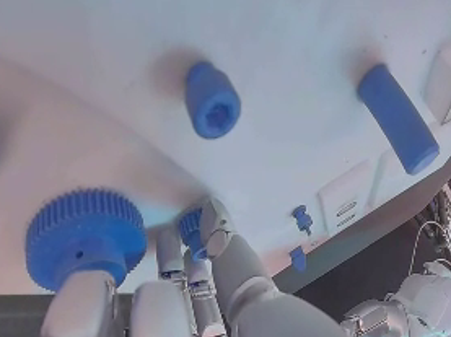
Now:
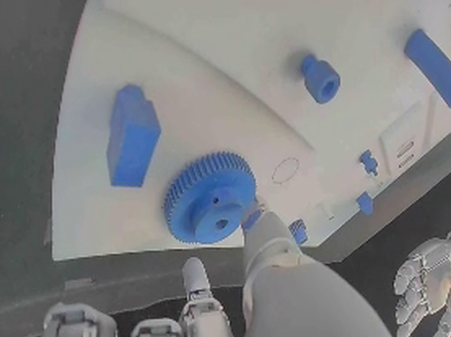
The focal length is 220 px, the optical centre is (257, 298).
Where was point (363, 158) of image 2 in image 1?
[297, 213]
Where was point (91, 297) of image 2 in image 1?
out of view
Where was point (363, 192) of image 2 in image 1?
[297, 247]
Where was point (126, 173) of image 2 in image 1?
moved
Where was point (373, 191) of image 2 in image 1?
[307, 247]
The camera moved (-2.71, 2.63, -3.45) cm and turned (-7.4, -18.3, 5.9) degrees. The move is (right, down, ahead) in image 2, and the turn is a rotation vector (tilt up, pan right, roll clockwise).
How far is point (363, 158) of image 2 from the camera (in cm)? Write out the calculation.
In image 1: (297, 213)
Lens distortion: too large to triangulate
Depth by eye ≈ 19.3 cm
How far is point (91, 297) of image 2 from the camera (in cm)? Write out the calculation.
In image 1: out of view, so can't triangulate
Depth by eye ≈ 16.4 cm
